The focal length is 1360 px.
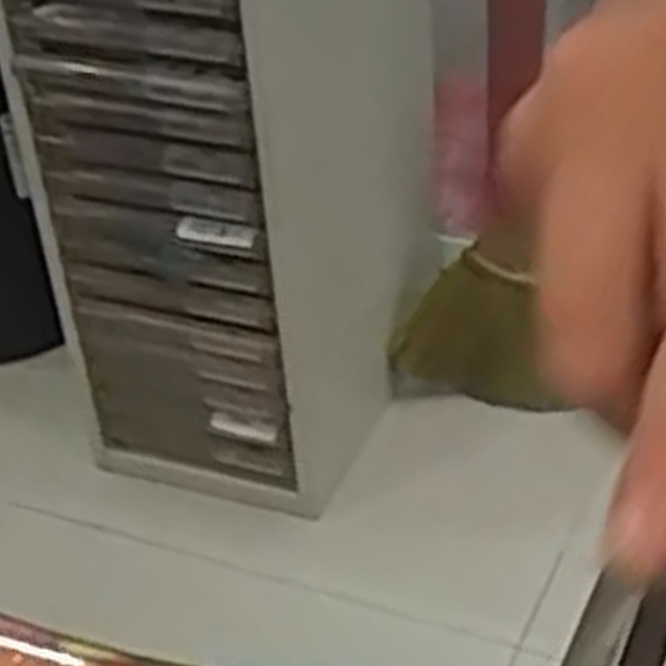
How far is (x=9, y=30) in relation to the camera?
1.30 metres

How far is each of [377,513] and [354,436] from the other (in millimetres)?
125

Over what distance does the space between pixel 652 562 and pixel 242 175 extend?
1127 mm

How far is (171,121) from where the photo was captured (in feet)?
4.34

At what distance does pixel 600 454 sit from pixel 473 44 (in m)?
0.78

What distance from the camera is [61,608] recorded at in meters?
1.44

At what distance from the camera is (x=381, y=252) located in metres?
1.57

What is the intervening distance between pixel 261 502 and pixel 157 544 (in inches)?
4.94

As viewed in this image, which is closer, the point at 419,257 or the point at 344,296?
the point at 344,296

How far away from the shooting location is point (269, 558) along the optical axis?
1.48 m

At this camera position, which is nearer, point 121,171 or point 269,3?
point 269,3

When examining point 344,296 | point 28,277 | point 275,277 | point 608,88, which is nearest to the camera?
point 608,88

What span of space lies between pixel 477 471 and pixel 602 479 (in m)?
0.14

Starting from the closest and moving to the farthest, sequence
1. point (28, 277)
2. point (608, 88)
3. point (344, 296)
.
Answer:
point (608, 88) < point (344, 296) < point (28, 277)

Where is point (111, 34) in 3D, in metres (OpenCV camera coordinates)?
(-0.204, -0.276, 1.298)

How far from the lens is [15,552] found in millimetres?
1453

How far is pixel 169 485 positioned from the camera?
5.034 feet

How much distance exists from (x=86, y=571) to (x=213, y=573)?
13.3 cm

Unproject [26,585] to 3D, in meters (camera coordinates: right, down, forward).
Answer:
(-0.322, 0.266, 1.437)

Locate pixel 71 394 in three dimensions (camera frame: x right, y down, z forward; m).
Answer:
(-0.328, 0.078, 1.738)

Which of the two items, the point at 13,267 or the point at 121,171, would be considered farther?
the point at 13,267

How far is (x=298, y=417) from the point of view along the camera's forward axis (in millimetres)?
1462

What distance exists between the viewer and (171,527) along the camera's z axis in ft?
4.92
